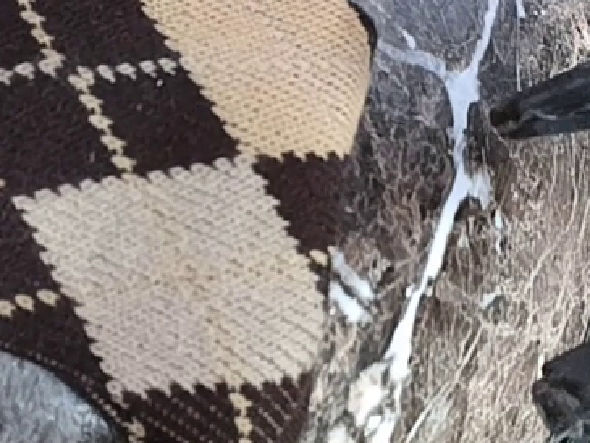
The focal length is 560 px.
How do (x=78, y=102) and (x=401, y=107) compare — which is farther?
(x=401, y=107)

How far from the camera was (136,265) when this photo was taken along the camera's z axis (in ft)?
0.24

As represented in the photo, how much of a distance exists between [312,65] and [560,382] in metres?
0.06

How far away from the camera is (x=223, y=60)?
80 mm

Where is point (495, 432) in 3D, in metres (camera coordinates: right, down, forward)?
(0.062, 0.064, 0.154)

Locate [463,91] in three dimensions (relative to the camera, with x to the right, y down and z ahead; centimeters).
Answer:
(4.8, -3.6, 14.8)

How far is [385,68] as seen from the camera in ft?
0.42

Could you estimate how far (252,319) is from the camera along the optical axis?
3.14 inches

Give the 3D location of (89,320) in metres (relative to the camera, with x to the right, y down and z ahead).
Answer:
(-0.028, 0.014, 0.071)

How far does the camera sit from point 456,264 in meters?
0.14

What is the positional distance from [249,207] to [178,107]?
0.059 feet

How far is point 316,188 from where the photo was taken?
86 millimetres

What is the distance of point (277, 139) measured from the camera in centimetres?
8.3

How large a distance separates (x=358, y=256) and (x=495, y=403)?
7.4cm

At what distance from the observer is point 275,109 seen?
0.08 meters

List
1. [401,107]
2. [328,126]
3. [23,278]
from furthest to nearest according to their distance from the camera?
[401,107]
[328,126]
[23,278]

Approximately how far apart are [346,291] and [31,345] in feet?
0.22

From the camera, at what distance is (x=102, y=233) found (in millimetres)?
72

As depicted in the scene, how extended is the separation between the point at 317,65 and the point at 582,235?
0.15m

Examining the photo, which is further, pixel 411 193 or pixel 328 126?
pixel 411 193

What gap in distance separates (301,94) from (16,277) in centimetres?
5.0

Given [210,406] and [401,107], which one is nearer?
[210,406]

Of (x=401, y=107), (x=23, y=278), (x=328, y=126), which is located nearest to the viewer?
(x=23, y=278)
